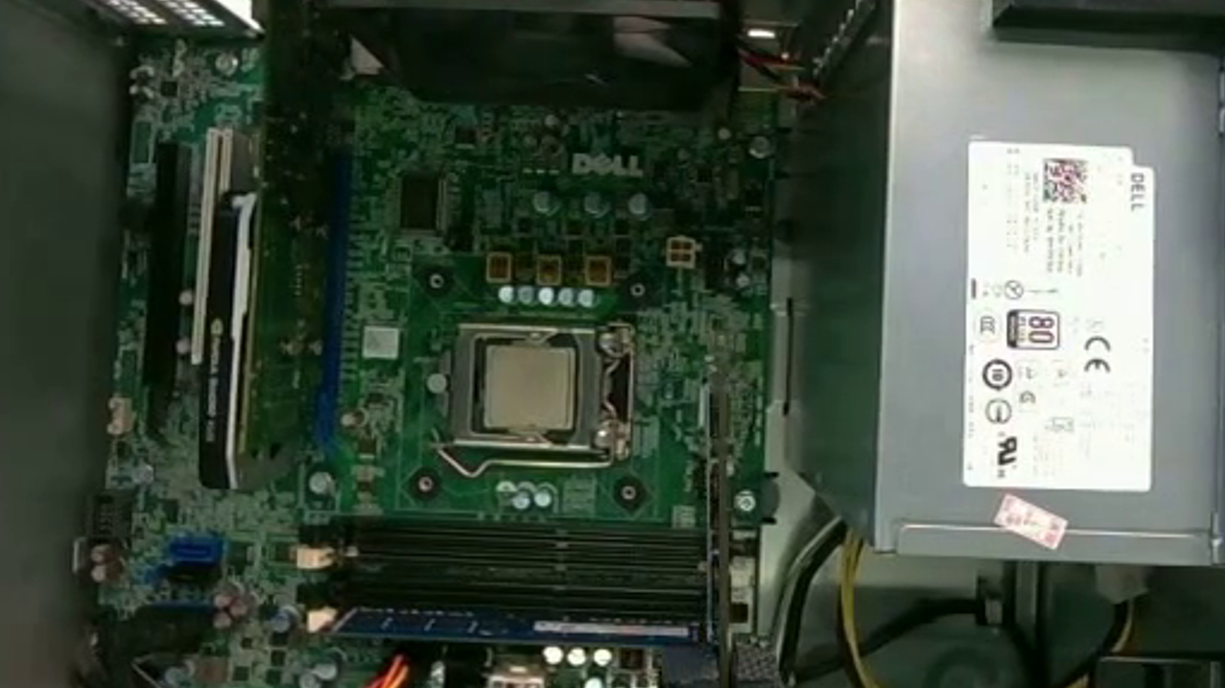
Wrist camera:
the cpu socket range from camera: 34.7 centimeters
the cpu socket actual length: 6.6 centimeters
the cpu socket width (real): 4.6 centimeters
